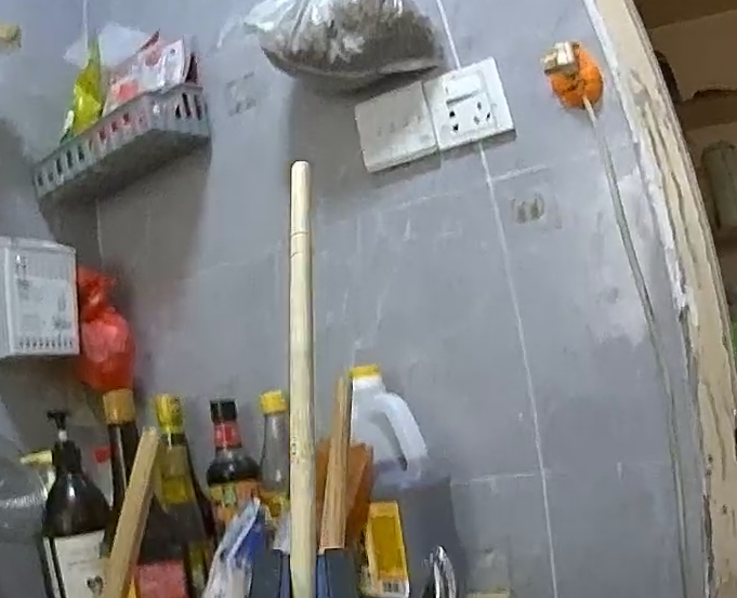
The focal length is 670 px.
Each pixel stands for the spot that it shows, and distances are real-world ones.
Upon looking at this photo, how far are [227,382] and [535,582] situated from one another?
439 mm

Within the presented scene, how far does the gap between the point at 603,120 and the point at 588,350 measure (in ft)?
0.758

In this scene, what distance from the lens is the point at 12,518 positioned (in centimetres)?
67.5

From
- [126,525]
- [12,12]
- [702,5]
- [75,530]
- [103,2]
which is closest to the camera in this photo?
[126,525]

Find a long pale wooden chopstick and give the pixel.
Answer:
(299, 368)

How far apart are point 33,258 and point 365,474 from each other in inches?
19.27

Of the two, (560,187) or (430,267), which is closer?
(560,187)

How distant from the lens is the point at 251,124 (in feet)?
2.702

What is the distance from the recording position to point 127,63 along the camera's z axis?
0.859 m

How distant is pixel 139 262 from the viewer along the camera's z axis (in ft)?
2.966

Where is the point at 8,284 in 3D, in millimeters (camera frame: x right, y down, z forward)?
(-425, -28, 713)

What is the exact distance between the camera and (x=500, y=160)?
2.207 ft

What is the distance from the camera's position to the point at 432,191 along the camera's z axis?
0.703 metres

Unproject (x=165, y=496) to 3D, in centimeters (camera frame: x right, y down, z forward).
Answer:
(-22.0, 21.3, 67.6)

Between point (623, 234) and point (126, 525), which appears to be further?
point (623, 234)

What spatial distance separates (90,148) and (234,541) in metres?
0.538

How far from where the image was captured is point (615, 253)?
2.021ft

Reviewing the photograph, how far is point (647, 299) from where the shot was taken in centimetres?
60.0
